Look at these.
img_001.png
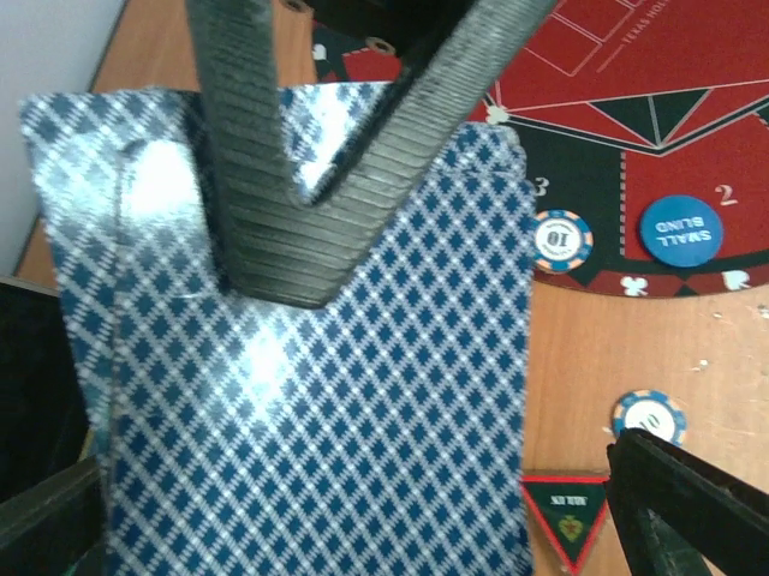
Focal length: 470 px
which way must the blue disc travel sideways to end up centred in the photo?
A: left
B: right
A: left
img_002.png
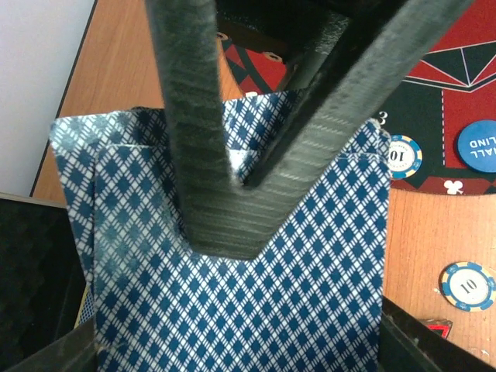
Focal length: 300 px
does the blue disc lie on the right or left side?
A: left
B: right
B: right
